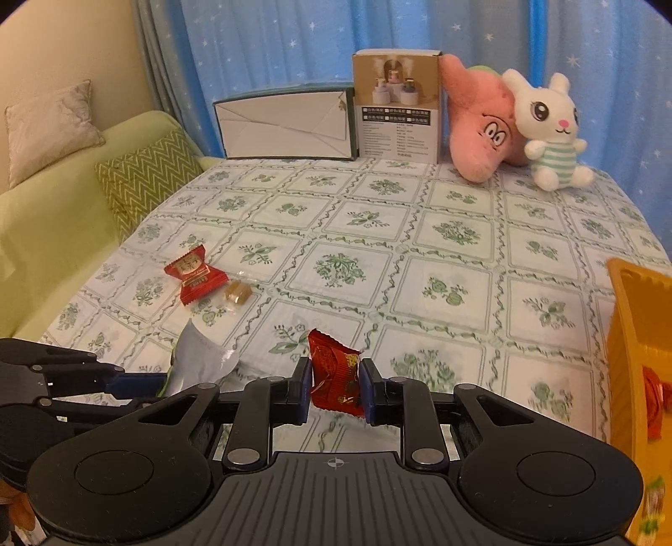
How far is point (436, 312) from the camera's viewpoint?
0.819 feet

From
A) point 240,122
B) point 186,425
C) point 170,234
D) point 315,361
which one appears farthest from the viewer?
point 240,122

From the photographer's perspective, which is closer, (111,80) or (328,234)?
(328,234)

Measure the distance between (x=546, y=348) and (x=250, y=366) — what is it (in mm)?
235

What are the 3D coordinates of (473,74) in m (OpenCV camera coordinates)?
(0.211, -0.328, 0.361)

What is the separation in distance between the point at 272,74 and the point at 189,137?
0.605 m

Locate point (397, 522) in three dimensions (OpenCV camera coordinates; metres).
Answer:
(0.010, 0.037, 0.040)

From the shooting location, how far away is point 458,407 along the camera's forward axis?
0.262 ft

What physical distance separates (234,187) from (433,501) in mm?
498

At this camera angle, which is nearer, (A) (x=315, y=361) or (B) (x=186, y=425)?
(B) (x=186, y=425)

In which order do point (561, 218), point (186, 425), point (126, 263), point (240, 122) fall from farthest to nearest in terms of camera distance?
point (240, 122) → point (126, 263) → point (561, 218) → point (186, 425)

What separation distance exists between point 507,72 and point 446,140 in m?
0.161

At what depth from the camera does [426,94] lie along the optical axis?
0.383 metres

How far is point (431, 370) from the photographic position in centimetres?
21.2

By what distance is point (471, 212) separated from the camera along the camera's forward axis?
34.4 cm

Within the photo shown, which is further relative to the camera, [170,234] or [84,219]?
[84,219]

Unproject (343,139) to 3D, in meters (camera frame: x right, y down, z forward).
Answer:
(0.014, -0.243, 0.465)

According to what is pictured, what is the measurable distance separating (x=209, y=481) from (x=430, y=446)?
1.81 inches

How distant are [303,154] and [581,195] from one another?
47.0 centimetres

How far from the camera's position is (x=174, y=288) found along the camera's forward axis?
310 millimetres

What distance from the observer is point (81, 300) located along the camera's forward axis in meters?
0.316

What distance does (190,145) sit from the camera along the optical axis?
115.4 centimetres

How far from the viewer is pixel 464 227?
1.060ft
